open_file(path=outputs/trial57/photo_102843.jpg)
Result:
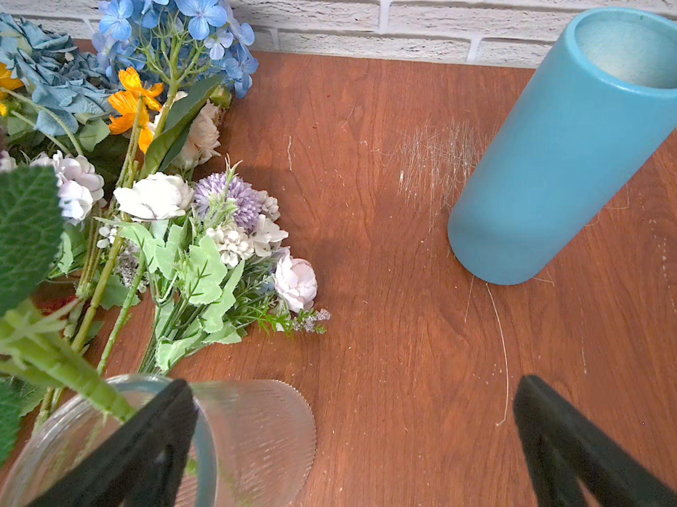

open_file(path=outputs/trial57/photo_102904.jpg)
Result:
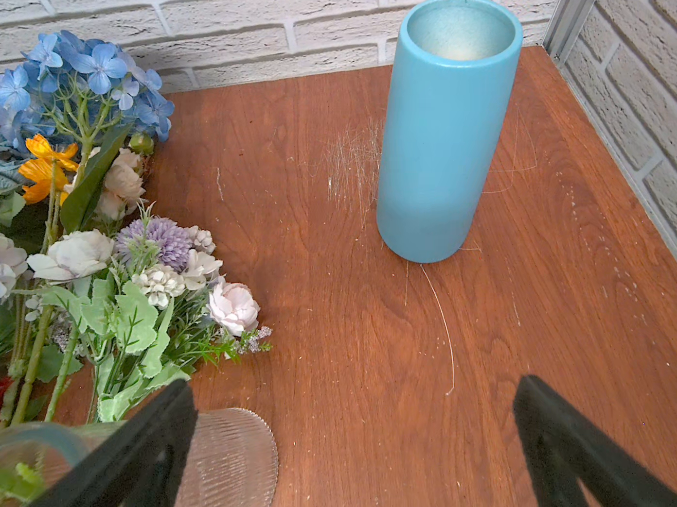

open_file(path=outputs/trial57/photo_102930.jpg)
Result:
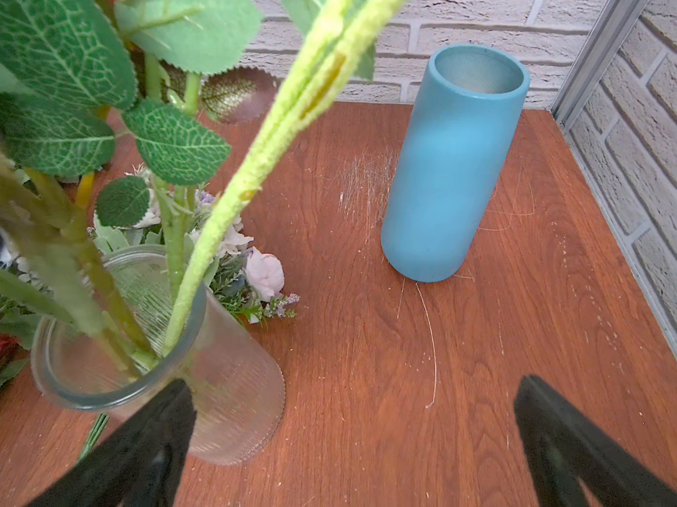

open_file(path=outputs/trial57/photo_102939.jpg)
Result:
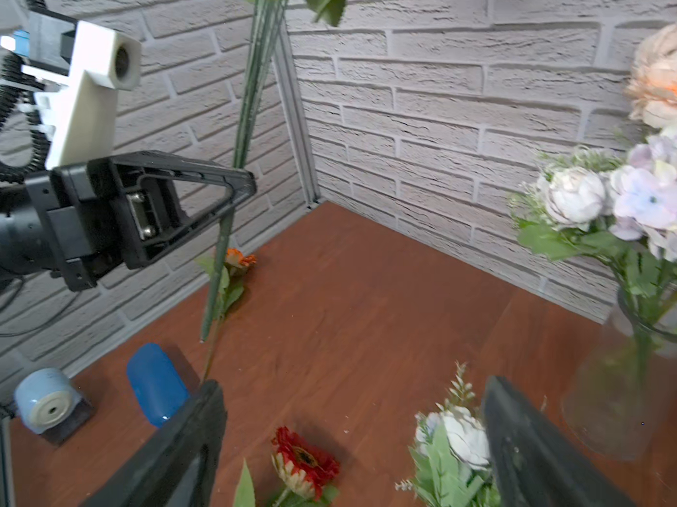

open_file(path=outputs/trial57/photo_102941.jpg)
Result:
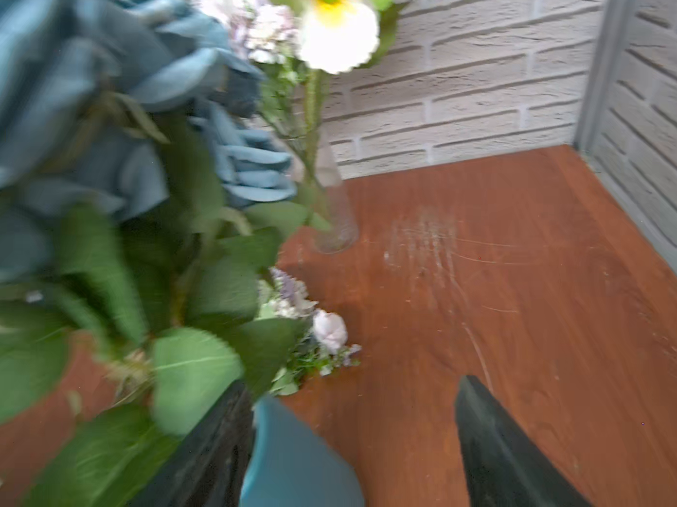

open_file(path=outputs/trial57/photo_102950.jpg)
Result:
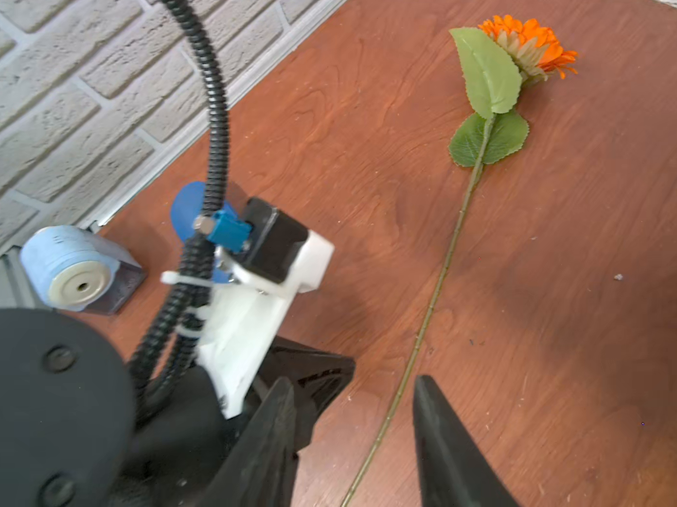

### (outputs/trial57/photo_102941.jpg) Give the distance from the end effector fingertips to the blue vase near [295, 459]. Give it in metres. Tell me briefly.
Looks like 0.134 m.

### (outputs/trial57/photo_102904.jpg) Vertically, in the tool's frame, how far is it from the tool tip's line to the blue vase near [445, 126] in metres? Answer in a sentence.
Shift 0.039 m up to line up.

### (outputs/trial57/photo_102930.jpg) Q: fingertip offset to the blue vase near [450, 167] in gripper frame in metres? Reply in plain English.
Looks like 0.077 m to the right, 0.002 m up and 0.174 m forward.

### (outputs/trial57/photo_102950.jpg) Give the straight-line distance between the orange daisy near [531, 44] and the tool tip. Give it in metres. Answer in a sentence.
It's 0.342 m.

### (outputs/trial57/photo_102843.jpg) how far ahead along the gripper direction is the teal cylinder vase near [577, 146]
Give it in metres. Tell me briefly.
Roughly 0.115 m ahead of the tips.

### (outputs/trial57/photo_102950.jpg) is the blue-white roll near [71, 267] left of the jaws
yes

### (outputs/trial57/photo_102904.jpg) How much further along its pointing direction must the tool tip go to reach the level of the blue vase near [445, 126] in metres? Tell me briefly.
0.141 m ahead.

